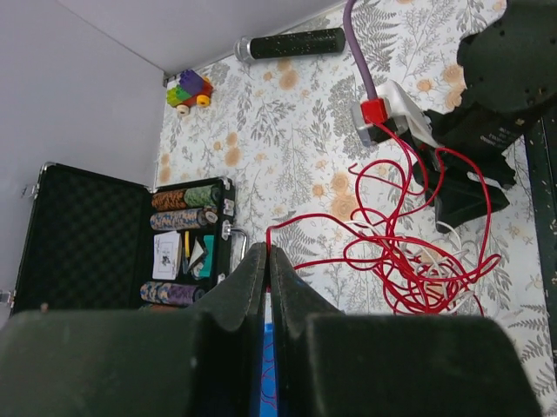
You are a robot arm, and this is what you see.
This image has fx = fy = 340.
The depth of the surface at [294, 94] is 0.629 m.
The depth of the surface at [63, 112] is 0.666 m.
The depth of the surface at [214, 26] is 0.729 m.
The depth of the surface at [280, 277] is 0.100 m.
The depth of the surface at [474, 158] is 0.298 m.
